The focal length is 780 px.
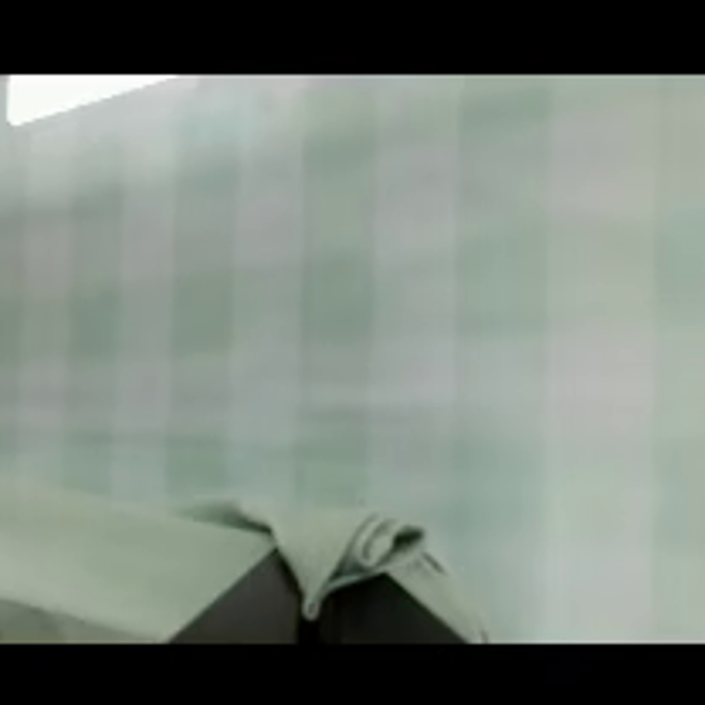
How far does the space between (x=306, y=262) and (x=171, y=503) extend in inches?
5.65

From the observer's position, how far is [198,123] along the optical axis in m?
0.42

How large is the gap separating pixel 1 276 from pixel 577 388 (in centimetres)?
35.6

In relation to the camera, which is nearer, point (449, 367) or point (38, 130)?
point (449, 367)

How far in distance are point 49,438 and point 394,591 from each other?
34.7 centimetres

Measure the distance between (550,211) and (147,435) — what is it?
23.2cm

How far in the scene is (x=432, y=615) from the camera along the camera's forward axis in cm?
14.1

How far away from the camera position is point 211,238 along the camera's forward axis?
0.41 meters

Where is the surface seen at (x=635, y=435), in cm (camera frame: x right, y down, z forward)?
(10.7, 3.2, 29.9)

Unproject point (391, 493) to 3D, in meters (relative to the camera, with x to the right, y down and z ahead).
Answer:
(0.017, 0.062, 0.341)

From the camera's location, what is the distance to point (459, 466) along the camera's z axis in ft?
1.08

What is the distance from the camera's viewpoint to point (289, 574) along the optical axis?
0.529 feet

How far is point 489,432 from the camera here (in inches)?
12.81

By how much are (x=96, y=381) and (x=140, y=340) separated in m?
0.04

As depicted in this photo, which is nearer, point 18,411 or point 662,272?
point 662,272

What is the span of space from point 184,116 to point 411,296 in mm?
173

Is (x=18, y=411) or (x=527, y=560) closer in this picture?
(x=527, y=560)

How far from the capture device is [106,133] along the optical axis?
1.477 feet

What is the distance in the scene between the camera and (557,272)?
0.32 m

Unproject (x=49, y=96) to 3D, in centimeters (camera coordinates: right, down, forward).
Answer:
(-18.6, -15.6, 47.7)

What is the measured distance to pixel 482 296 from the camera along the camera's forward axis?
33.6 centimetres
